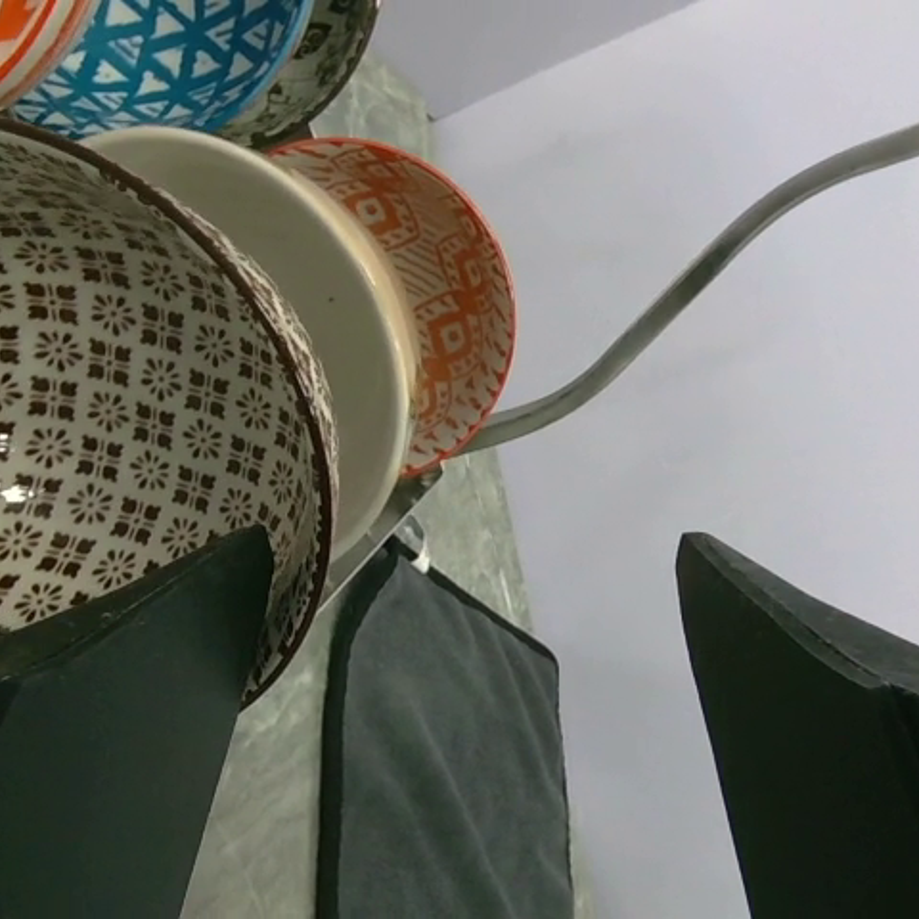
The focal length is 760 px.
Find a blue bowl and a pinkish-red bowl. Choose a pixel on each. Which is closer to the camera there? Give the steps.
Blue bowl: at (159, 58), depth ≈ 24.4 cm
Pinkish-red bowl: at (454, 288), depth ≈ 28.4 cm
Compare the depths: 24.4 < 28.4
Answer: blue bowl
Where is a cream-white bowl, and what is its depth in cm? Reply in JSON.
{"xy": [339, 309], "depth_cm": 17.4}
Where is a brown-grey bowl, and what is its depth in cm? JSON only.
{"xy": [44, 383], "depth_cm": 16.3}
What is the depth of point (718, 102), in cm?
56.8
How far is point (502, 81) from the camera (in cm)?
62.6
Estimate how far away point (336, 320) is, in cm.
17.5
